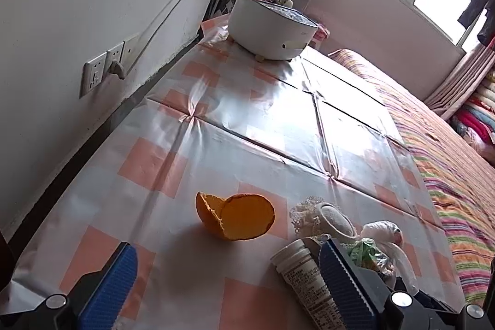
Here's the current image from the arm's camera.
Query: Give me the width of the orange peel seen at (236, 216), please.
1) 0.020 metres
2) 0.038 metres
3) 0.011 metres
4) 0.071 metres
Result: 2
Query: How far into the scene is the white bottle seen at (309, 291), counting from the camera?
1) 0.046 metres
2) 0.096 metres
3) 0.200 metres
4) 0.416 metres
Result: 3
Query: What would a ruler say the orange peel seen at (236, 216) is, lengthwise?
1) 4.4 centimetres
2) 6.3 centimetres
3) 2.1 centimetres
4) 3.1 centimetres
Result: 2
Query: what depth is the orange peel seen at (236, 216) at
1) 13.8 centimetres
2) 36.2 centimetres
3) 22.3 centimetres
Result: 3
